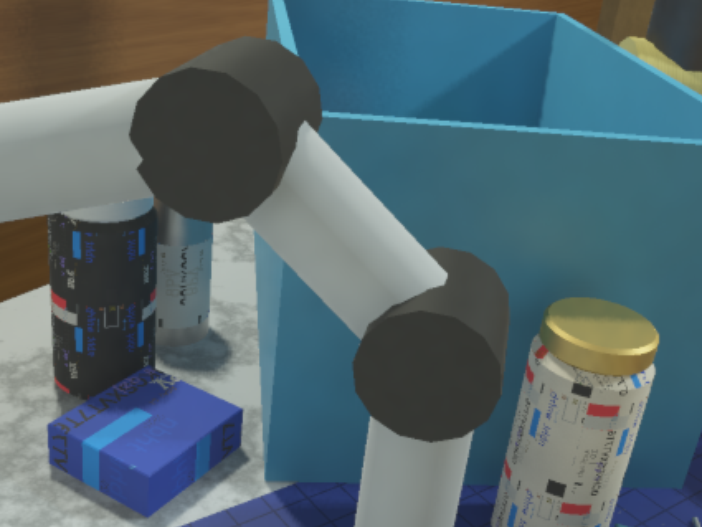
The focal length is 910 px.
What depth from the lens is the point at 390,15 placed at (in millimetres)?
792

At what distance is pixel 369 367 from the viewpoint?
0.338 m

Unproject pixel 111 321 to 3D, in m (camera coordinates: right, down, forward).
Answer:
(-0.146, 0.035, 0.556)

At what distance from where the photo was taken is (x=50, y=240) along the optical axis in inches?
21.56

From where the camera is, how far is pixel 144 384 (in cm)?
55.9

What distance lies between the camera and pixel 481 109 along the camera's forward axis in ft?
2.750

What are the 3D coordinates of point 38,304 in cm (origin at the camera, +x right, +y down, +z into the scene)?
(-23.7, 3.1, 69.1)

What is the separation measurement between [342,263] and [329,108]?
50.7 cm

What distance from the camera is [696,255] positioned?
19.57 inches

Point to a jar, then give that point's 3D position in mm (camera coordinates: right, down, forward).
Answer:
[103,294], at (-149, 19, 547)

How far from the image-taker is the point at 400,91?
0.822m

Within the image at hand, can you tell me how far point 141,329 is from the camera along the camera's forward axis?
1.880ft
